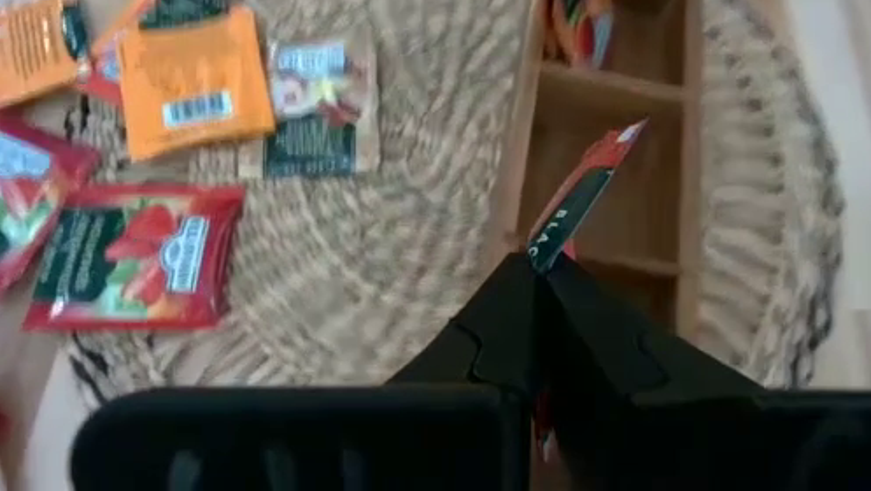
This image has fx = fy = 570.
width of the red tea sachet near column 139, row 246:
3.0 inches
